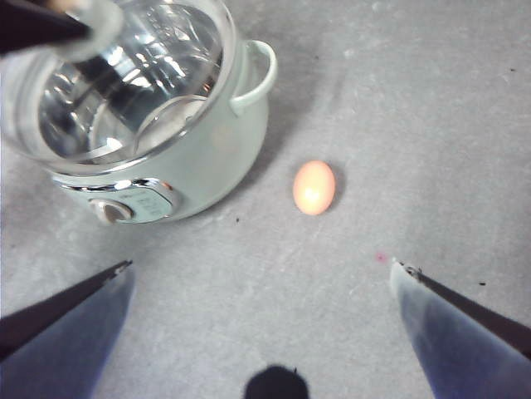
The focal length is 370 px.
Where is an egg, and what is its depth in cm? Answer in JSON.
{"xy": [314, 183], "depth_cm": 37.4}
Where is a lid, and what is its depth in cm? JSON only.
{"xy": [89, 105], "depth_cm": 43.7}
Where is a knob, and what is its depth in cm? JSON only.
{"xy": [109, 211], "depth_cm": 35.1}
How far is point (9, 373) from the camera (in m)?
0.07
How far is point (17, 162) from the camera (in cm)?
53.4
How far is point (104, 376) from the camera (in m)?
0.38
